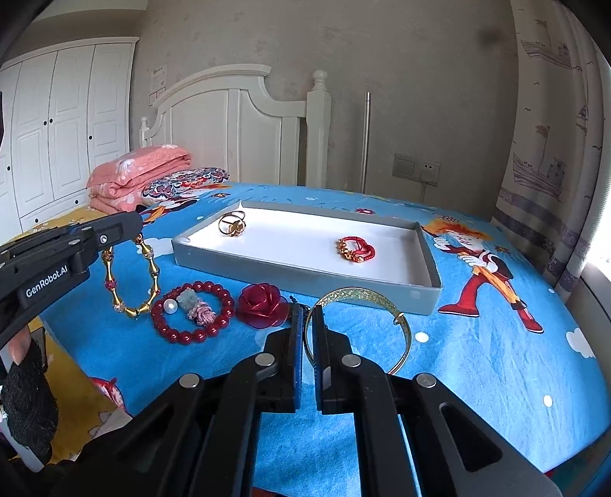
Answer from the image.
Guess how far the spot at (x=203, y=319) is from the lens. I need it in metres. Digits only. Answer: 0.179
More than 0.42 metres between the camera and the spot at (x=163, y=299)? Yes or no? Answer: No.
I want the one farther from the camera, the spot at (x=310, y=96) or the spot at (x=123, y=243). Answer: spot at (x=310, y=96)
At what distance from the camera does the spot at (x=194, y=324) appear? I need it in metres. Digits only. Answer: 0.185
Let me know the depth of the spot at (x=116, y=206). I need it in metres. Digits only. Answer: 0.890
